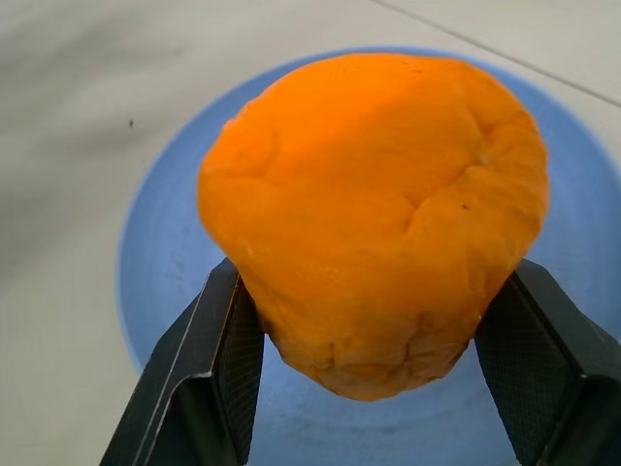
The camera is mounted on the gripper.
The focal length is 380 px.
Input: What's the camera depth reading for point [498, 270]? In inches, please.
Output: 2.4 inches
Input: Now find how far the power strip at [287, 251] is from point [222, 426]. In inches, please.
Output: Not in frame
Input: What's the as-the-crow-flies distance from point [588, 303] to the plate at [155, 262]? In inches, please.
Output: 6.8 inches
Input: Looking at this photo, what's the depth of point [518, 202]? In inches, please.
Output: 2.5 inches
